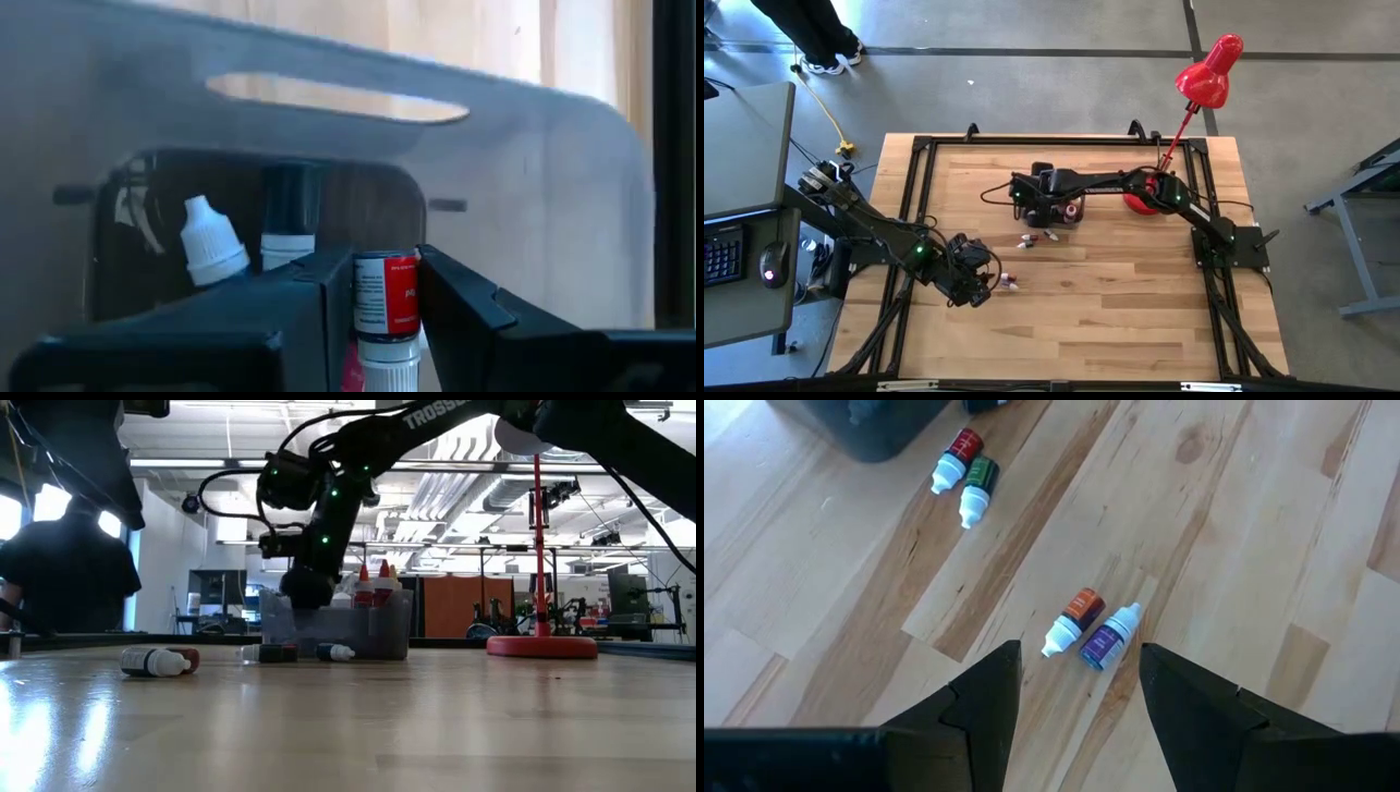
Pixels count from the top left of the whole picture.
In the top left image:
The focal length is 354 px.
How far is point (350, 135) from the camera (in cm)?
13.9
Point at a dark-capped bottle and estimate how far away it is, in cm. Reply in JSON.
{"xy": [289, 212], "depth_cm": 10.9}
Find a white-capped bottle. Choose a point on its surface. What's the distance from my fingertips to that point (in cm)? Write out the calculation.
Where the fingertips would meet: pixel (388, 256), depth ≈ 10.9 cm
White-capped bottle: pixel (210, 242), depth ≈ 10.7 cm
Forward = object depth - fingertip depth = 10.7 - 10.9 = -0.2 cm
Right of the fingertips ≈ -5.4 cm
Down from the fingertips ≈ -0.5 cm
Distance = √(forward² + right² + down²) = √((-0.2)² + (-5.4)² + (-0.5)²) = 5.4 cm
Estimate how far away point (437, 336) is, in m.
0.084
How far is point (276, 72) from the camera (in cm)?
12.7
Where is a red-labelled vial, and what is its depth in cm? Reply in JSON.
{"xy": [388, 310], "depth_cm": 8.5}
